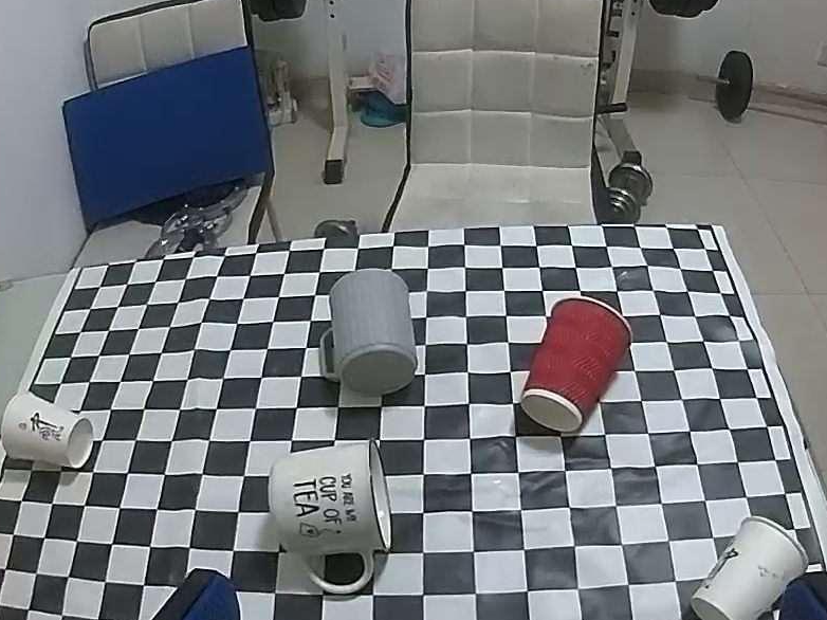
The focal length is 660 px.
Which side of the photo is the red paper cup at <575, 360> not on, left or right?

left

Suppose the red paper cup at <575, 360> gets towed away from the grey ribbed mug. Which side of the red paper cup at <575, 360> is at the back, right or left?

left

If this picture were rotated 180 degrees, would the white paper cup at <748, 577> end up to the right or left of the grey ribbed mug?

left

